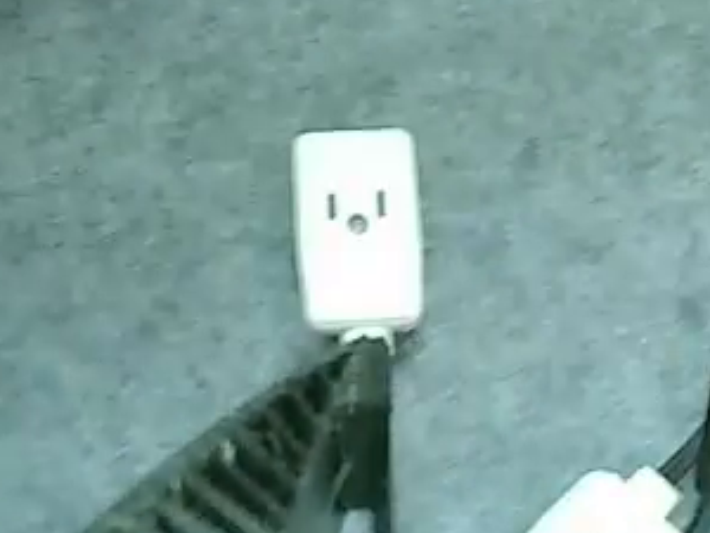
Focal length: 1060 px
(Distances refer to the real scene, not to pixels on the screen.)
Tell me the distance between pixel (569, 103) and pixel (635, 245). roughly 5 cm
What is the distance between the camera and pixel (202, 221)? 31 cm, roughly.
Pixel (81, 441) from pixel (202, 221), distance? Straight line: 7 cm.
Estimate the camera's range to pixel (569, 103). Somewhere near 32 cm.
How far from the camera would you say pixel (635, 245) is? 31 cm from the camera.
